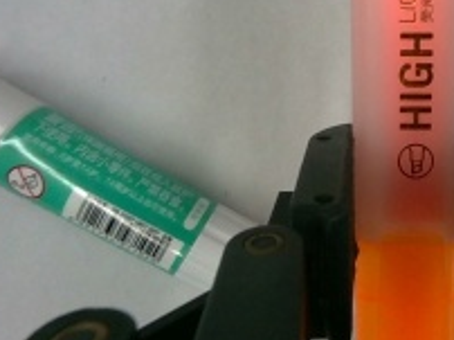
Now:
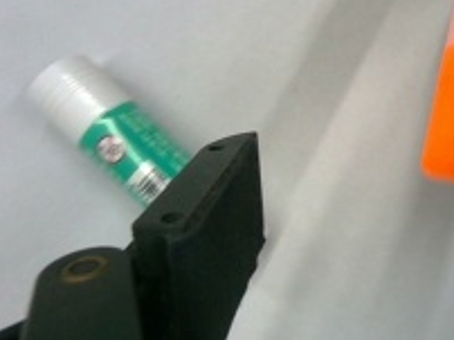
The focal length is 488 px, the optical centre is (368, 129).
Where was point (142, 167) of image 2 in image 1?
[75, 194]
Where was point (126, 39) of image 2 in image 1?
[14, 15]
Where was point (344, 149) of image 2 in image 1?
[331, 102]
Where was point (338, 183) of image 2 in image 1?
hidden
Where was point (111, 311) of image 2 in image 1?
on the gripper
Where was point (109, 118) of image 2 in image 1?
[13, 137]
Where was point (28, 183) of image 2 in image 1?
out of view
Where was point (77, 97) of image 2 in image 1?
out of view
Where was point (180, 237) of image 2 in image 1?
on the gripper
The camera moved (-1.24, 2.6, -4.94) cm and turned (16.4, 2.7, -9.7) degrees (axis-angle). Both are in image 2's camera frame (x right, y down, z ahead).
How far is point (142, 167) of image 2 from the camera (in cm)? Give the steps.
Same point in image 1: (75, 194)
Lens distortion: small
With the camera's turn undone = (75, 194) rotated by (-16.4, -2.7, 9.7) degrees = (1, 290)
Parallax in x = 1 - 142 = -141 px
Pixels from centre = 1 - 368 = -367 px
Depth = (focal length * move right - pixels from centre * move ahead) / parallax = (488 * (-1.24) - (-367) * (-4.94)) / (-141) = (-605.12 - 1812.98) / (-141) = -2418.1 / (-141) = 17.1 cm
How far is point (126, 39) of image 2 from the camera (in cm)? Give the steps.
Same point in image 1: (14, 15)
Lens distortion: small
With the camera's turn undone = (14, 15) rotated by (-16.4, -2.7, 9.7) degrees = (6, 96)
Parallax in x = 6 - 126 = -120 px
Pixels from centre = 6 - 368 = -362 px
Depth = (focal length * move right - pixels from centre * move ahead) / parallax = (488 * (-1.24) - (-362) * (-4.94)) / (-120) = (-605.12 - 1788.28) / (-120) = -2393.4 / (-120) = 19.9 cm
